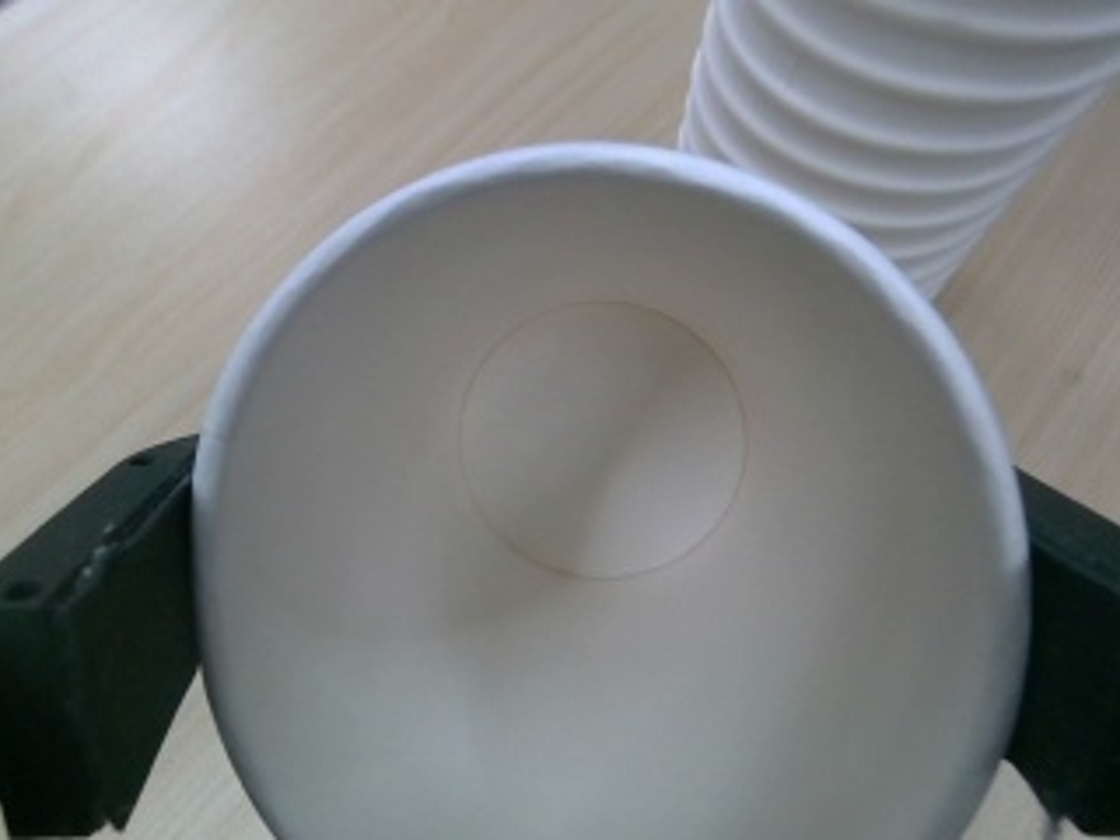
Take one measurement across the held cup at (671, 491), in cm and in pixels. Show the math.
True size ~ 7.9 cm
Edge pixels: (197, 491), (1013, 491)
Size in pixels = 1013 - 197 = 816 px
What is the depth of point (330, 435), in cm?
9.1
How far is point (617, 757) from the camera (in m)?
0.096
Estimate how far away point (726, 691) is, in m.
0.096
